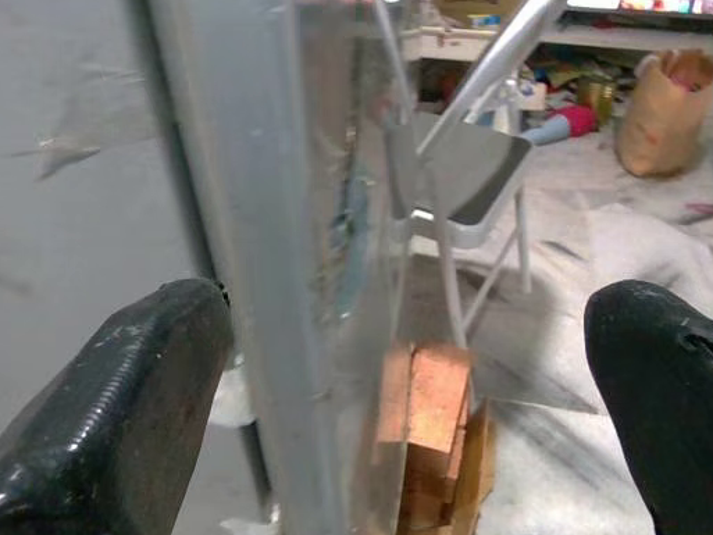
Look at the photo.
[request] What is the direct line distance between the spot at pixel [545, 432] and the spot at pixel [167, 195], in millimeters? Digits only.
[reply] 985
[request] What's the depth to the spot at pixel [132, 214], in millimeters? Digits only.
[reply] 222
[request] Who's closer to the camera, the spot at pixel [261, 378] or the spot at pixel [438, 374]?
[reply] spot at pixel [261, 378]
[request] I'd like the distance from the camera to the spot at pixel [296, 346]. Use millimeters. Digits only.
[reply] 253
